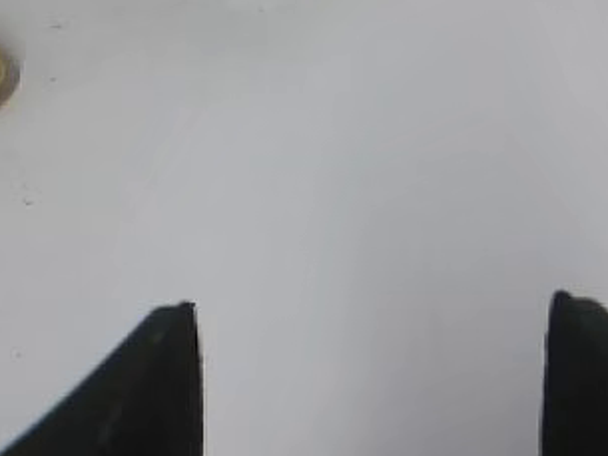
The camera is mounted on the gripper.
> Guess how far the spot at <48, 192> is from the lens. Report lengths in inches.
16
> Need to know the nearer one: the spot at <569, 399> or the spot at <459, 355>.
spot at <569, 399>
> I'd like to know the distance between the spot at <24, 54> and the spot at <459, 355>. Report lengths in inches.
9
> Please verify whether the lens is less than 8.8 inches from the spot at <523, 140>.
No.
> What's the depth of the spot at <54, 206> in this frame in inches?
16
> i need the depth for the spot at <24, 54>
Report lengths in inches.
18
